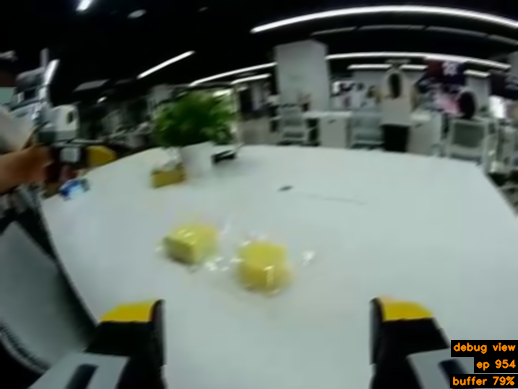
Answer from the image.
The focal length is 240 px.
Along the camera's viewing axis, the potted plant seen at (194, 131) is 34.9 inches out.
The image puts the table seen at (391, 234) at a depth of 16.5 inches.
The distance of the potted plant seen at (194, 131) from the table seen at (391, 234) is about 29.9 inches.
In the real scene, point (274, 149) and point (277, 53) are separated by 196.7 inches, point to point.
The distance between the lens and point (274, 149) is 49.8 inches.
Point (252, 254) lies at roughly 14.5 inches from the camera.
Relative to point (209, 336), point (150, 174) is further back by 33.1 inches.
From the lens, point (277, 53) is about 202.4 inches away.
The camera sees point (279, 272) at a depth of 13.5 inches.
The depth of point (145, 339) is 2.9 inches.
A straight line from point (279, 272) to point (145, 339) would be 11.2 inches long.
